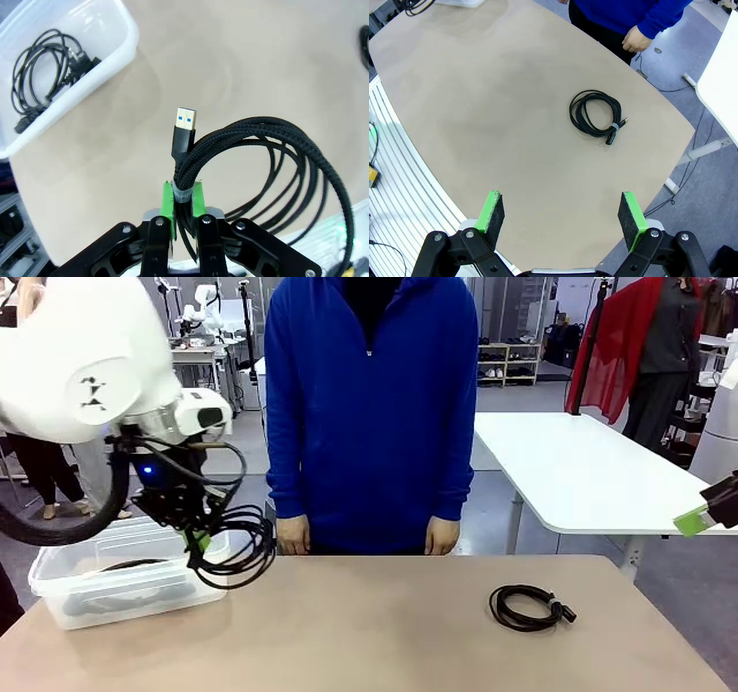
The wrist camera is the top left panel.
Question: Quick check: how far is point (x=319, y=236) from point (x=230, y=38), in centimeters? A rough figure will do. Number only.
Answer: 71

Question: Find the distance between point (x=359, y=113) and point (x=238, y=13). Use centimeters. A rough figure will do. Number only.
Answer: 37

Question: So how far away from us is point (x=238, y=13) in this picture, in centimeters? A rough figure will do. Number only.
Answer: 34

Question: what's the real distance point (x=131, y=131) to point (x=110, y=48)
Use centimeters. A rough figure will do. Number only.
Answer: 16

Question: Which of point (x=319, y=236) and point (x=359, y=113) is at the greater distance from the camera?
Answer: point (x=319, y=236)

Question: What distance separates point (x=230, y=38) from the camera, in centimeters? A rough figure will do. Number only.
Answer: 35

